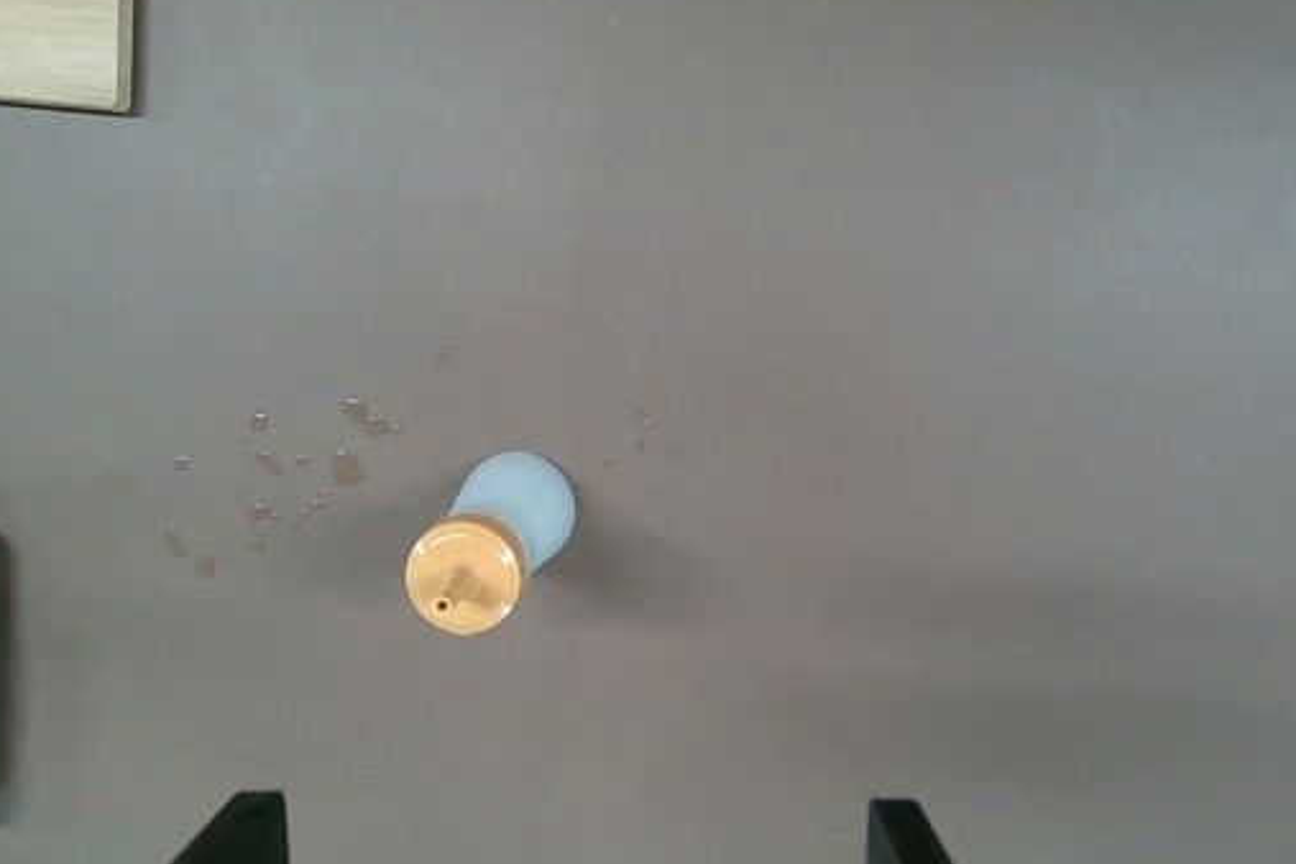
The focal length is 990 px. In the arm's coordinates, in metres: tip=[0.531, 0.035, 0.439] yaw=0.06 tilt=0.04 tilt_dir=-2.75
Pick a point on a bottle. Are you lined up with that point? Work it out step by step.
Bottle: pixel (509, 520)
Spot straight below the gripper: (653, 463)
Offset right in the picture ≈ -0.068 m
Offset up in the picture ≈ -0.011 m
Picture right, in the arm's axes = (cos(yaw), sin(yaw)) = (cos(0.06), sin(0.06)) = (0.998, 0.060)
Picture up, in the arm's axes = (-sin(yaw), cos(yaw)) = (-0.060, 0.998)
Move = offset right × picture right + offset up × picture up = -0.068 × (0.998, 0.060) + (-0.011) × (-0.060, 0.998) = (-0.067, -0.015) m
Target = tip + move = (0.531, 0.035) + (-0.067, -0.015) = (0.464, 0.020) m
Length of the move = √((-0.067)² + (-0.015)²) = 0.069 m
Lined up (within 0.02 m)? 0.069 ≥ 0.02, so no
